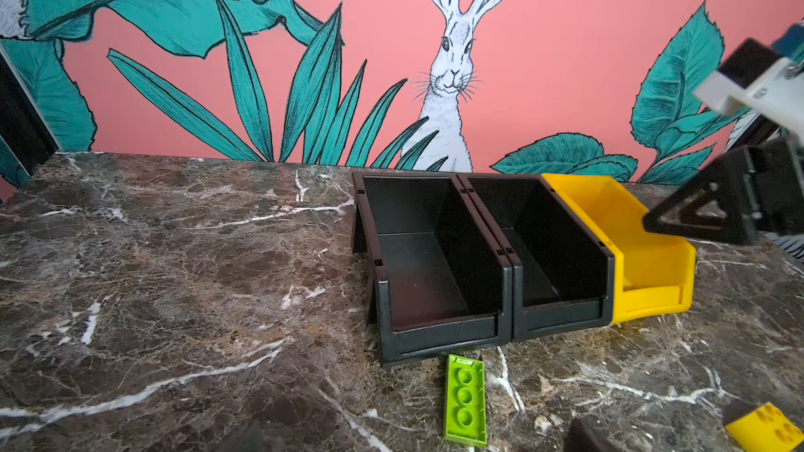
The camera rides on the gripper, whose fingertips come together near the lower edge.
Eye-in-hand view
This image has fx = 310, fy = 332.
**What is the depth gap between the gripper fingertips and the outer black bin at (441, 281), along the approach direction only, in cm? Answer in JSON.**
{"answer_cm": 23.9}

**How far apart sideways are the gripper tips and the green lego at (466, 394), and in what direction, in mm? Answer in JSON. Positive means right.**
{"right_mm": 50}

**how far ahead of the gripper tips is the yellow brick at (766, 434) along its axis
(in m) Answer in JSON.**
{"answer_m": 0.114}

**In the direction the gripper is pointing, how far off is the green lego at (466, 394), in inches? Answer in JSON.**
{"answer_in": 4.9}

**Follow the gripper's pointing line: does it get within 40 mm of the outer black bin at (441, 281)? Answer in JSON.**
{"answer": false}

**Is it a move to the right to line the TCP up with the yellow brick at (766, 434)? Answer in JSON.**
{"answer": true}

